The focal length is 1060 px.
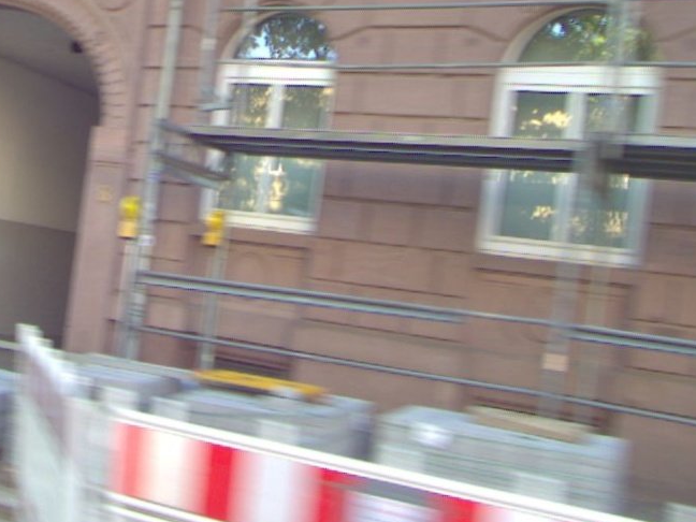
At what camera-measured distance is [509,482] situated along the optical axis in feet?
19.8

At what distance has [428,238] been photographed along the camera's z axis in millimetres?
9235

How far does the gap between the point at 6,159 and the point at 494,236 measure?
8334mm

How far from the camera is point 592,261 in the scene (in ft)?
29.9

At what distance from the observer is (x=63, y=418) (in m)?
4.22

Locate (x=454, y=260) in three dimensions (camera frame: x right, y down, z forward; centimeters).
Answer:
(82, 0, 917)

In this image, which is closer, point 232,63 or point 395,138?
point 395,138

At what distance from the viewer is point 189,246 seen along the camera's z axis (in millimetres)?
9972

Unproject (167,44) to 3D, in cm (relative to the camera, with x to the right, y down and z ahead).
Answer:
(-173, -201, 1014)

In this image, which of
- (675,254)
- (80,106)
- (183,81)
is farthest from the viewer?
(80,106)

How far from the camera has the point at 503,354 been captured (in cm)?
911

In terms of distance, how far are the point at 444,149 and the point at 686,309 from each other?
2.14m

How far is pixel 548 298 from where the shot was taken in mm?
9073

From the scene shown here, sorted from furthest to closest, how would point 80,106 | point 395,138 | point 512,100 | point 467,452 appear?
point 80,106, point 512,100, point 395,138, point 467,452

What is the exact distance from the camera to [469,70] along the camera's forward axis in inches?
324

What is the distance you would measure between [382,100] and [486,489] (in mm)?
4225

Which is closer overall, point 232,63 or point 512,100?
point 512,100

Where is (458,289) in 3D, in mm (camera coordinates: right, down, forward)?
(850, 227, 9130)

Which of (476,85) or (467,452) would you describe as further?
(476,85)

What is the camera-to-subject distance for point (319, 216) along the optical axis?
9.55 meters

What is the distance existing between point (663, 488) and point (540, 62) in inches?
137

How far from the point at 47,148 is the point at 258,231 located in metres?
7.09

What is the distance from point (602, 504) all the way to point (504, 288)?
3423 mm
